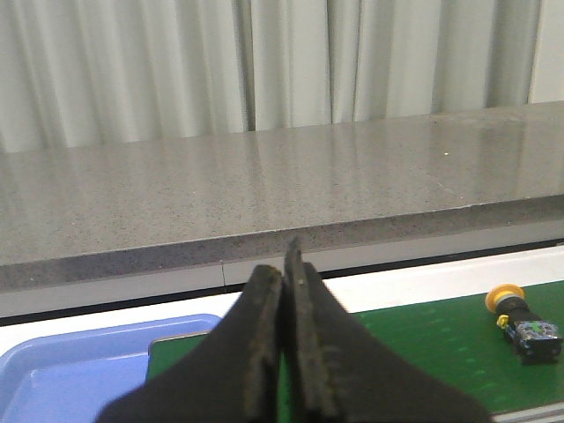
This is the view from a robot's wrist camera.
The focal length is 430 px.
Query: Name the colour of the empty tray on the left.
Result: The empty tray on the left is blue.
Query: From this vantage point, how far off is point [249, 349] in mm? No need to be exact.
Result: 76
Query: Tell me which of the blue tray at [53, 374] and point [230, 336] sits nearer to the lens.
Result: point [230, 336]
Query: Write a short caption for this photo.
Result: Blue and green trays beside a speckled counter
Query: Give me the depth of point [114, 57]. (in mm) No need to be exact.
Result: 1037
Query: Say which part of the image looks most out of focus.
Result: The dark shape at the bottom centre
